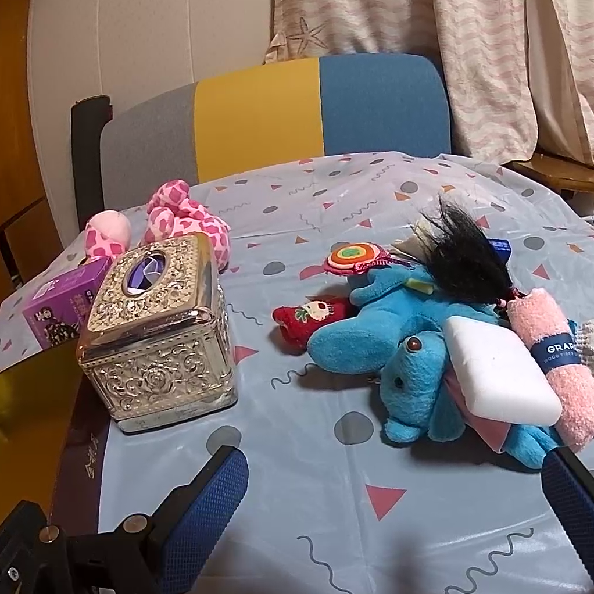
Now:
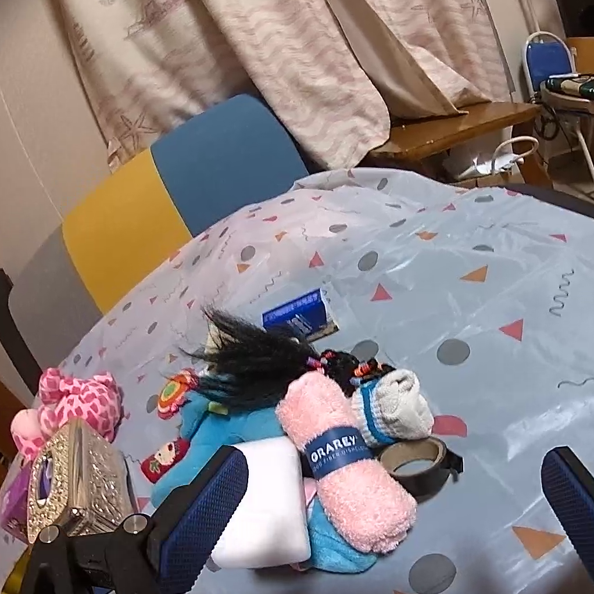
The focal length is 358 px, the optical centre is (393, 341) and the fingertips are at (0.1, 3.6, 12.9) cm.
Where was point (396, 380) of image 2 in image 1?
out of view
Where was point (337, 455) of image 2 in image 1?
[569, 355]
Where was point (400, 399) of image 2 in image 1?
out of view
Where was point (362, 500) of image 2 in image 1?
[591, 392]
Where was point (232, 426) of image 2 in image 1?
[426, 308]
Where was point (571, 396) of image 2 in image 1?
out of view
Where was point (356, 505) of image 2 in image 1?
[587, 395]
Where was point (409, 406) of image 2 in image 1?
out of view
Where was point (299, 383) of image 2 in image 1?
[541, 290]
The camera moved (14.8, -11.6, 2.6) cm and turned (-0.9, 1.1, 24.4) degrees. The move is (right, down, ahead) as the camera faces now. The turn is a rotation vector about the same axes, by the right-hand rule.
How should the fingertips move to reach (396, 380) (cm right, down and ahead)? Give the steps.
Match in image 1: out of view, so can't triangulate
Depth by eye ≈ 24.6 cm
Right of the camera = (x - centre x) * depth / focal length = (396 - 393) * 24.6 / 358 = 0.2 cm
Down from the camera = (y - centre y) * depth / focal length = (380 - 341) * 24.6 / 358 = 2.7 cm
Offset = (right, down, depth) - fingertips = (0.2, 2.7, 24.6) - (0.1, 3.6, 12.9) = (0.1, -0.9, 11.7) cm
Between the fingers? no
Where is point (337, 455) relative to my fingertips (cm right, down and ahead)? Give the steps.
Match in image 1: (569, 355)
Lens distortion: too large to triangulate
Depth by eye ≈ 20.9 cm
Right of the camera ≈ -3.4 cm
Down from the camera ≈ 7.0 cm
Offset = (right, down, depth) - fingertips = (-3.4, 7.0, 20.9) - (0.1, 3.6, 12.9) = (-3.5, 3.4, 8.0) cm
Between the fingers? no
